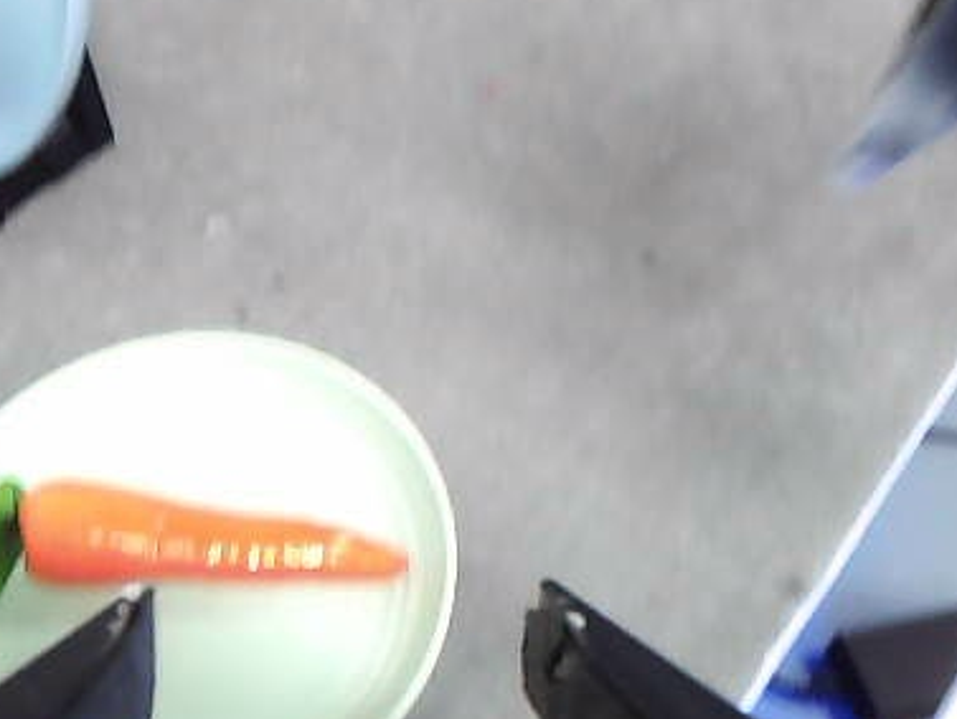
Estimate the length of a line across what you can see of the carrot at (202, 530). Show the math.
True size ≈ 12.2 cm
Endpoints: (21, 530), (351, 530)
Apparent size = 351 - 21 = 330 px
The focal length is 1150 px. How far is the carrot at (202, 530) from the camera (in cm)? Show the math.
Distance from the camera = focal length * true size / apparent size = 1150 * 12.2 / 330 = 42.5 cm
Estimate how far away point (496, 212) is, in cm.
53.6
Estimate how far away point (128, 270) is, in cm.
53.1
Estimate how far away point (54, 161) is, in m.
0.559
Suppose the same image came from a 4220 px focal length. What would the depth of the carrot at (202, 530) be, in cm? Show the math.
Distance from the camera = focal length * true size / apparent size = 4220 * 12.2 / 330 = 156.0 cm
